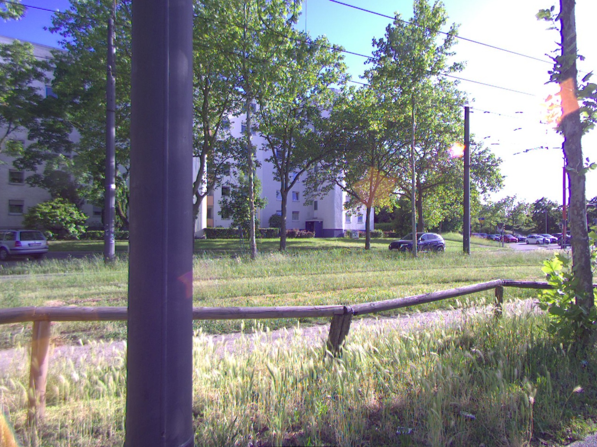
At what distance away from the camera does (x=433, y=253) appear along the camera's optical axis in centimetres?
1961

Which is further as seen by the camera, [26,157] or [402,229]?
[402,229]

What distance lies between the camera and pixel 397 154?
30426 millimetres

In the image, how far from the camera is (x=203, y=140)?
21304 millimetres

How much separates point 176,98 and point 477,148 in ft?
113

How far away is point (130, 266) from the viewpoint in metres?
12.6

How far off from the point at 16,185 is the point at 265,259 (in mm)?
34533

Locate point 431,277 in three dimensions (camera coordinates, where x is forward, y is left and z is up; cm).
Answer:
(1032, -377, -148)

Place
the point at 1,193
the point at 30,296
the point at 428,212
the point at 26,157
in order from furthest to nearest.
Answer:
the point at 428,212
the point at 1,193
the point at 26,157
the point at 30,296

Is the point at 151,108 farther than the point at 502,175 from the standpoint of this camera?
No

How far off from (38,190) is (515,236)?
76.9 metres

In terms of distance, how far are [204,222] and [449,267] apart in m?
37.7

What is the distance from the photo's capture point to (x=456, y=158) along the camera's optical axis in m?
28.8

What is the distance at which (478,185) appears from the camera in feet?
117

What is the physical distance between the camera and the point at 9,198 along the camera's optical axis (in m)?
35.2

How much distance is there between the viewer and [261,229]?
145 ft

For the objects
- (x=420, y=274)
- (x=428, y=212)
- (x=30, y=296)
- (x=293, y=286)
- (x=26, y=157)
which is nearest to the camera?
(x=30, y=296)

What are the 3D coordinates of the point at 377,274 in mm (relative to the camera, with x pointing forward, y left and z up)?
(10154, -2190, -1376)

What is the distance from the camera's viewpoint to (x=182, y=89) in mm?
1963

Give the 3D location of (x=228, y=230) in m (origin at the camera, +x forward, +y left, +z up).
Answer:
(41.97, 7.88, -0.72)

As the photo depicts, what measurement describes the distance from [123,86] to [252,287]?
6751mm

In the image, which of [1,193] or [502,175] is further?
[1,193]

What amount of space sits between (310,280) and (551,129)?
6.17 metres
